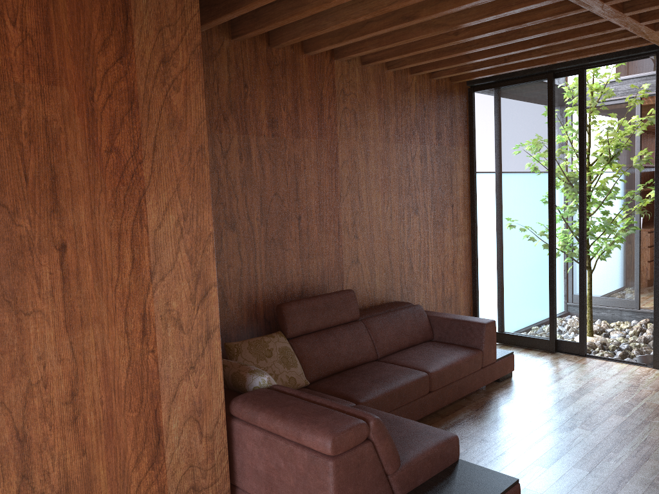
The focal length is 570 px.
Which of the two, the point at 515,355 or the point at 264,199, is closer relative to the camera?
the point at 264,199

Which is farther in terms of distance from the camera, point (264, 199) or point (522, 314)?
point (522, 314)

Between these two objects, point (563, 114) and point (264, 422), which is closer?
point (264, 422)

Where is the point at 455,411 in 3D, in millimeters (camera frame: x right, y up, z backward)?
(729, -1012, -3569)

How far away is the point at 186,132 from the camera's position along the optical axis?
215 cm

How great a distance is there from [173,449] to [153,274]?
2.21 ft

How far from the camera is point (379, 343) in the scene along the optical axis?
12.3ft

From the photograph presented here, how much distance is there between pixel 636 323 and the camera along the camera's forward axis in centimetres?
609

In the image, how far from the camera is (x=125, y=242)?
6.55ft

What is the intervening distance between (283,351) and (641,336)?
3858mm

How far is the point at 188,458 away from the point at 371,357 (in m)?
1.65

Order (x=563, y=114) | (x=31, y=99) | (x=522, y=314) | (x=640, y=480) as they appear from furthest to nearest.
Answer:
(x=522, y=314) > (x=563, y=114) > (x=640, y=480) > (x=31, y=99)

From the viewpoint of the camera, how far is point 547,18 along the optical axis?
3129 millimetres

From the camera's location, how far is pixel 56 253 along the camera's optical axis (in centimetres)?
184

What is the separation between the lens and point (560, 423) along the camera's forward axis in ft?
10.9

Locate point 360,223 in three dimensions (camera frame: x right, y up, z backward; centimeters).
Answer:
(15, 19, -410)

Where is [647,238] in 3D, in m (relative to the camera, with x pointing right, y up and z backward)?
(4.01, 0.15, -7.43)

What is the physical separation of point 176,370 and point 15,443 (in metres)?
0.57

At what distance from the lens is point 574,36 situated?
11.7ft

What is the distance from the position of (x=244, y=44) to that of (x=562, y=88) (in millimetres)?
2617

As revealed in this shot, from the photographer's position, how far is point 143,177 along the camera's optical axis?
204 centimetres

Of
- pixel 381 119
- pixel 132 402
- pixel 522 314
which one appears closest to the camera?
pixel 132 402

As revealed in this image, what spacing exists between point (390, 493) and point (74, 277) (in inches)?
55.2
